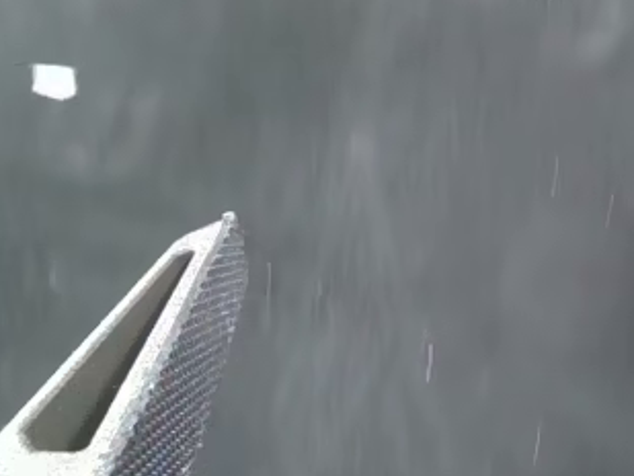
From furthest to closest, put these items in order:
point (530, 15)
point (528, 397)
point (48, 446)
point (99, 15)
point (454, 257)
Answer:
point (99, 15) > point (530, 15) > point (454, 257) > point (528, 397) > point (48, 446)

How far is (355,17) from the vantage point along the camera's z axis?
1.000 feet

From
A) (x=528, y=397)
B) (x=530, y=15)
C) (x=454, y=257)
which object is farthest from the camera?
(x=530, y=15)

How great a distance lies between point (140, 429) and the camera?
84mm

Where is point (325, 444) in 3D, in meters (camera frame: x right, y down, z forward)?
(0.004, 0.076, 0.244)

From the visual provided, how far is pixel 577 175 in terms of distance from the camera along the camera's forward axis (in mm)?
256

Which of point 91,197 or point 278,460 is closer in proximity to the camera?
point 278,460

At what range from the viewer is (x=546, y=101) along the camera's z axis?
27.0cm

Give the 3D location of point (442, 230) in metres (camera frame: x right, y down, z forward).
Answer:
(0.050, -0.003, 0.261)

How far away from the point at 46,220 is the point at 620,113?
0.799ft

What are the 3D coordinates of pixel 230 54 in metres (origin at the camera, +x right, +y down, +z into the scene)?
(-0.036, -0.081, 0.312)

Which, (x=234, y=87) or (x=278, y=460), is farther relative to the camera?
(x=234, y=87)

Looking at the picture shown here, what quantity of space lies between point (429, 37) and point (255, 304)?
0.137m

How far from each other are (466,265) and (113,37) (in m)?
0.194

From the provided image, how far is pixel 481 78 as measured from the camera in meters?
0.280

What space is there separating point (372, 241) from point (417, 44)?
0.304 feet

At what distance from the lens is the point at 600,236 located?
245mm

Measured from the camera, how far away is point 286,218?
279mm

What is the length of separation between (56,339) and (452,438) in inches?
6.34

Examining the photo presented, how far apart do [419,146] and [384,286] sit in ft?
0.201

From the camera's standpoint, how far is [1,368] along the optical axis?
0.933 feet

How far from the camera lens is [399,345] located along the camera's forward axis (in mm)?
250

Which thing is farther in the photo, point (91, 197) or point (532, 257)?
point (91, 197)
